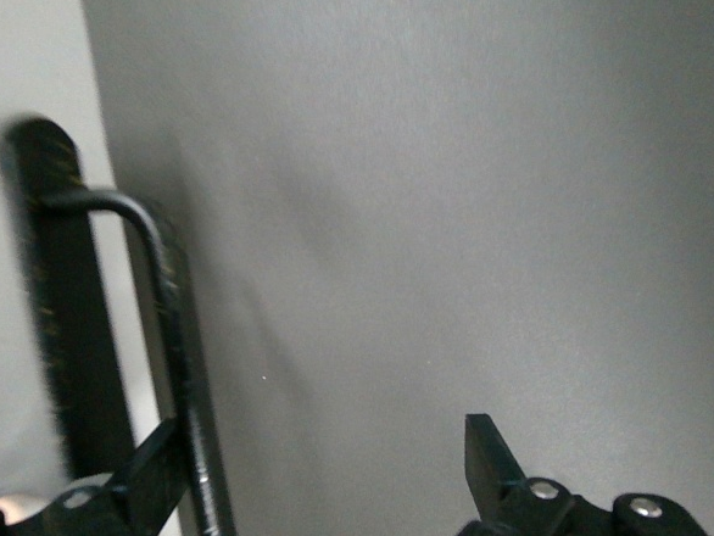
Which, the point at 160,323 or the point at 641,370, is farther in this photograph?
the point at 641,370

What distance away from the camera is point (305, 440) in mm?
291

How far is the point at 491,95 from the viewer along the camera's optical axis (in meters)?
0.260

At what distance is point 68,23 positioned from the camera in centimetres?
15.1

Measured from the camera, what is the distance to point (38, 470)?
0.129m

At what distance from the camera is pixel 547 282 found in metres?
0.270

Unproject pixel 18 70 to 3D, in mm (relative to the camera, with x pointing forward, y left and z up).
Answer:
(135, 97, 57)

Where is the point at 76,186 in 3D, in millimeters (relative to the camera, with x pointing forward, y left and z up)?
(147, 88, 25)

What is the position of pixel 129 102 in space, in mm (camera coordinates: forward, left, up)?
(272, 131, 96)

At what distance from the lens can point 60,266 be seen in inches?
5.44

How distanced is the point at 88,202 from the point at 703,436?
13.18 inches

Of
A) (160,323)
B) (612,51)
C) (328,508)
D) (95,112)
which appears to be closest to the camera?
(160,323)

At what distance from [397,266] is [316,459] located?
131 millimetres

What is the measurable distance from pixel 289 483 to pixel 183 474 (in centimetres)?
16.6

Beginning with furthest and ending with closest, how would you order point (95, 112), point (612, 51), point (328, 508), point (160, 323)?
1. point (328, 508)
2. point (612, 51)
3. point (95, 112)
4. point (160, 323)

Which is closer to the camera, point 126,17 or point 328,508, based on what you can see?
point 126,17

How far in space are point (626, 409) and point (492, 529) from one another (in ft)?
0.771

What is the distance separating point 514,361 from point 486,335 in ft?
0.075

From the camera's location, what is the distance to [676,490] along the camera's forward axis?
279 mm

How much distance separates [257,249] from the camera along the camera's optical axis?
278 mm

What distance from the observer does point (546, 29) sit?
0.254 meters

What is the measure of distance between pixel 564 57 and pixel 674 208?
0.104m

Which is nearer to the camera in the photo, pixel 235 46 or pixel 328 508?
pixel 235 46
